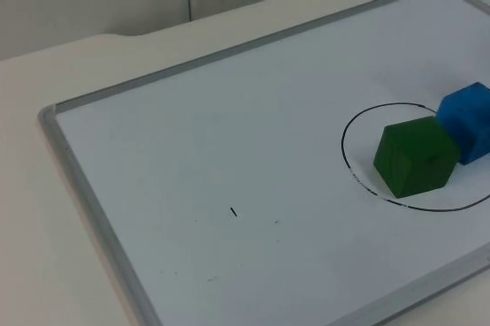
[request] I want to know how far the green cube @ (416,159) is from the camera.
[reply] It's about 47.8 centimetres away.
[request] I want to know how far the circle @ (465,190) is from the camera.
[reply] It's about 51.5 centimetres away.
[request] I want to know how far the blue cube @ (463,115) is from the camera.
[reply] It's about 50.5 centimetres away.
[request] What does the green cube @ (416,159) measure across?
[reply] I'd estimate 7.4 centimetres.
